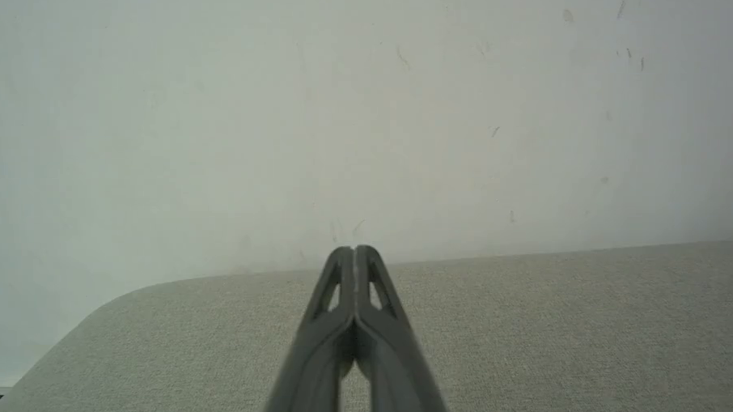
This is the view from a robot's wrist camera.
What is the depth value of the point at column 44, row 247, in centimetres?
Estimated at 64.2 cm.
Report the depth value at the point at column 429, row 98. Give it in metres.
That's 0.510 m.
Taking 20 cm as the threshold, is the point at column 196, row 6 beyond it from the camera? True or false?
True.
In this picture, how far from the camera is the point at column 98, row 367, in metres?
It's about 0.362 m away.
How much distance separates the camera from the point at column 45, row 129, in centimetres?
Approximately 55.0 cm.
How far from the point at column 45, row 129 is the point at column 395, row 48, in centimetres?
Estimated: 50.3 cm.
